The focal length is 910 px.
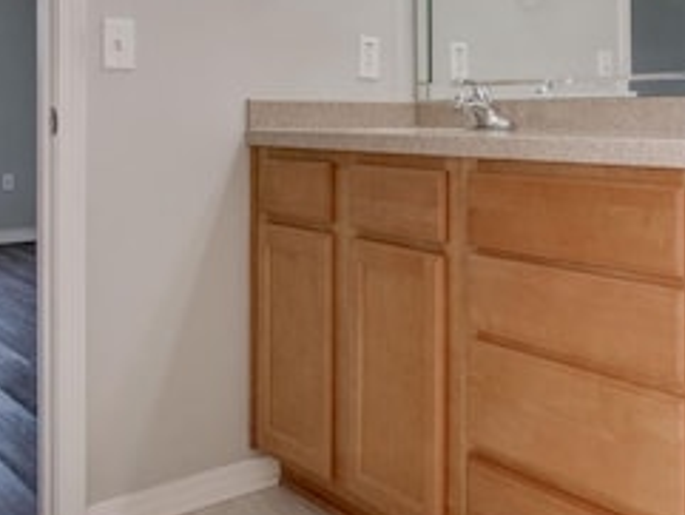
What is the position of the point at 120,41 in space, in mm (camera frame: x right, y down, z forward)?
(-494, -497, 2127)

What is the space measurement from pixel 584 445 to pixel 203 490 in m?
1.17

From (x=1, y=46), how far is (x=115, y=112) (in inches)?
218

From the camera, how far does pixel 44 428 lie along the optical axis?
2.19m

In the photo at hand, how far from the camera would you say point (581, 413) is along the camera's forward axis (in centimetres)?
147

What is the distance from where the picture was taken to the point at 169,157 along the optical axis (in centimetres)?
223

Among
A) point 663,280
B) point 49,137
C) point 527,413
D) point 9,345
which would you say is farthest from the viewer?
point 9,345

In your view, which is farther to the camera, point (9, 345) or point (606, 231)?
point (9, 345)

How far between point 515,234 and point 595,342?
0.25 meters

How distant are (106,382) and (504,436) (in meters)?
0.99

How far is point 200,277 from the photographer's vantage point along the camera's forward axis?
2324 mm

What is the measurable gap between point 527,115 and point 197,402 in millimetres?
1091

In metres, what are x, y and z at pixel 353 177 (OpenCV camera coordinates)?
(0.03, -0.18, 1.99)

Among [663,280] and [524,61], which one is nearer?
[663,280]

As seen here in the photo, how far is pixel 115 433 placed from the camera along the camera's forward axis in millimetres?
2236

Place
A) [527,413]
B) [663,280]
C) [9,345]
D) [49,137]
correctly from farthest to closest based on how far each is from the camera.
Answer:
1. [9,345]
2. [49,137]
3. [527,413]
4. [663,280]

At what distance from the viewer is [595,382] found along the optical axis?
56.8 inches

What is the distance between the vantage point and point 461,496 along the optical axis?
1.76 m

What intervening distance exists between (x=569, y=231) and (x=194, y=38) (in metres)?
1.17

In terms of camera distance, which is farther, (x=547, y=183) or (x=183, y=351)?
(x=183, y=351)

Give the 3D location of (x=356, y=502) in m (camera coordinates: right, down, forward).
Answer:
(0.04, 0.53, 2.09)

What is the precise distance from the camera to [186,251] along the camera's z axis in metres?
2.29

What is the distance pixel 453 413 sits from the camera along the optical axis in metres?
1.77
